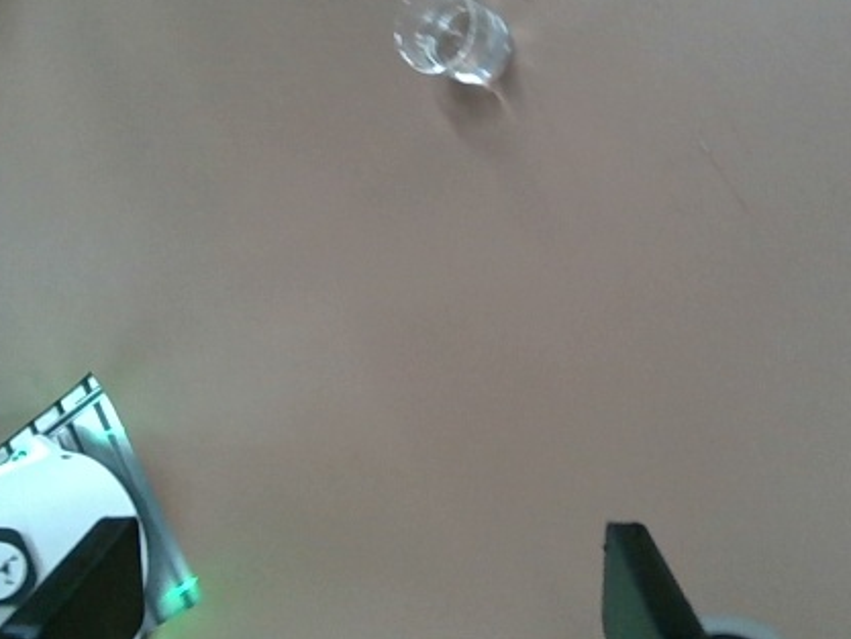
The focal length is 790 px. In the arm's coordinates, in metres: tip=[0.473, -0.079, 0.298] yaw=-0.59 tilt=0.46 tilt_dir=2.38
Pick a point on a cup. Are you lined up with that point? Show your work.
Cup: pixel (456, 37)
Where the gripper would land: (650, 336)
Error right in the picture ≈ -0.109 m
Error up in the picture ≈ 0.172 m
Picture right, in the arm's axes = (cos(yaw), sin(yaw)) = (cos(-0.59), sin(-0.59)) = (0.831, -0.556)
Picture up, in the arm's axes = (-sin(yaw), cos(yaw)) = (0.556, 0.831)
Move = error right * picture right + error up * picture up = -0.109 * (0.831, -0.556) + 0.172 * (0.556, 0.831) = (0.005, 0.204) m
Goal = tip + move = (0.473, -0.079) + (0.005, 0.204) = (0.478, 0.125) m
Distance to move = sqrt(0.005^2 + 0.204^2) = 0.204 m
Lined up (within 0.02 m)? 0.204 >= 0.02, so no
